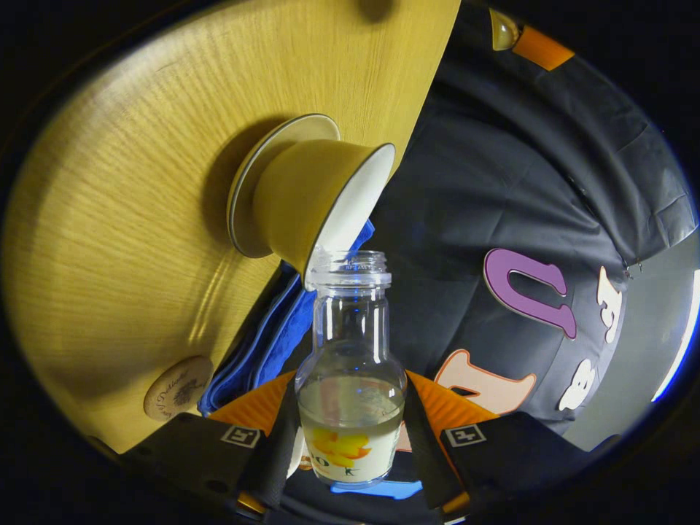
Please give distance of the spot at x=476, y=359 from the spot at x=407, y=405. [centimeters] 43.9
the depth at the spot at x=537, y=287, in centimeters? 42.7
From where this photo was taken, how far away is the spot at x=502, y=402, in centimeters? 35.6
